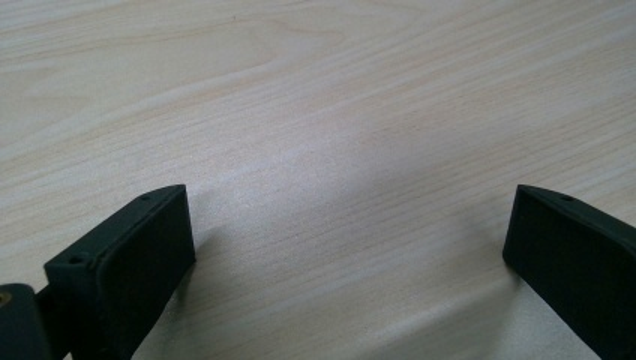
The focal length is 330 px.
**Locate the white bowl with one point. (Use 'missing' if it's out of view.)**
missing

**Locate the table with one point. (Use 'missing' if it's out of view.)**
(315,113)

